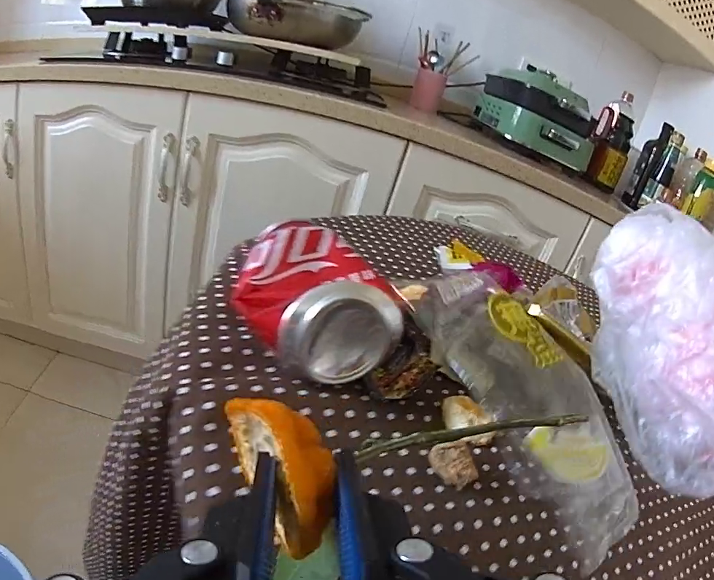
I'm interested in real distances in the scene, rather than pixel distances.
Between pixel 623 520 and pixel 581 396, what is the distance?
76 millimetres

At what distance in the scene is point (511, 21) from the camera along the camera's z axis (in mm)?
1093

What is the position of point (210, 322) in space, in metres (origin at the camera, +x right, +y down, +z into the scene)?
(-0.087, 0.018, 0.257)

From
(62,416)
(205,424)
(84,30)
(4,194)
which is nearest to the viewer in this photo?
(205,424)

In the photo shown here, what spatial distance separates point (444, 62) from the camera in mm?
1111

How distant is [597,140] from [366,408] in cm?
112.3

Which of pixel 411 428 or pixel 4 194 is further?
pixel 4 194

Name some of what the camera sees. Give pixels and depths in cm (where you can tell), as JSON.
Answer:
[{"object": "orange peel", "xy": [291, 457], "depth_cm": 10.6}, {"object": "red soda can", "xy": [319, 302], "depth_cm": 21.0}, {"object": "stem", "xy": [458, 434]}, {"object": "dotted tablecloth", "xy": [510, 527], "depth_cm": 18.5}, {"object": "green leaf", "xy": [300, 577], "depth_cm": 11.3}]

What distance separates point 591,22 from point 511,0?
0.887 ft

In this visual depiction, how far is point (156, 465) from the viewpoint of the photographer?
0.244 metres

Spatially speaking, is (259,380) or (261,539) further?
(259,380)

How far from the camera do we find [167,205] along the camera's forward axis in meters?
0.829

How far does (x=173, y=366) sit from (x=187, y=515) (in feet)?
0.302

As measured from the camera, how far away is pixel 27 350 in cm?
99.8

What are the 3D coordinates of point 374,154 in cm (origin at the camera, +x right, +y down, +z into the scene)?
(3.4, -24.4, 78.0)

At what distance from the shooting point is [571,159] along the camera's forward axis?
2.888 ft

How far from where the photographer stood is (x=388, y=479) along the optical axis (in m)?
0.193

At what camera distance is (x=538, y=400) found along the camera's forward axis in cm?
23.0
